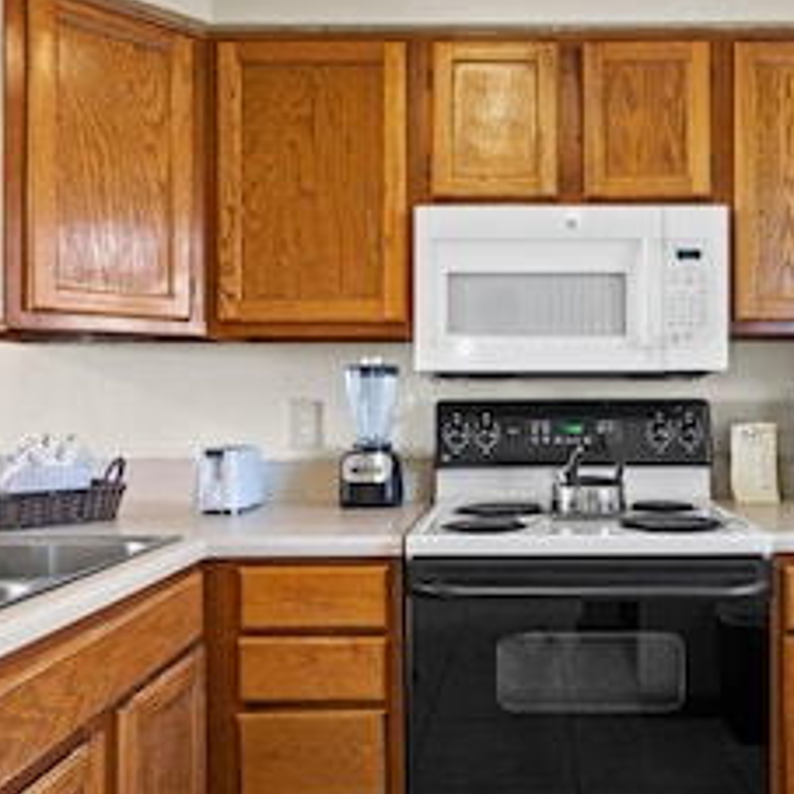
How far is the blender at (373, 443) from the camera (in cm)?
256.1
